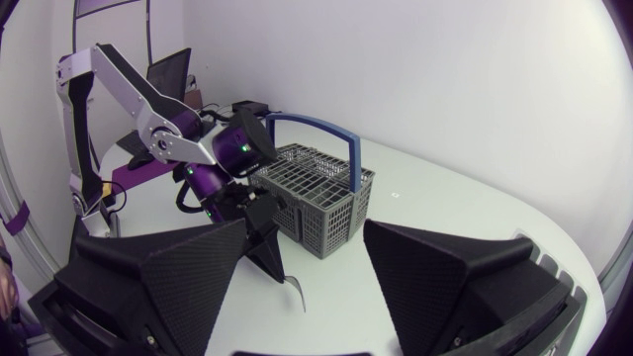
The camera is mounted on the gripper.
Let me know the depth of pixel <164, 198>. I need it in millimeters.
538
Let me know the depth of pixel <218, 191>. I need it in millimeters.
252
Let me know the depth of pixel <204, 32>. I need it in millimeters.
1645
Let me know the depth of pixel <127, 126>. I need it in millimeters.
2031
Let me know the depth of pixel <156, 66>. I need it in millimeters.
1042
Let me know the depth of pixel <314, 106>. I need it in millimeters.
1030
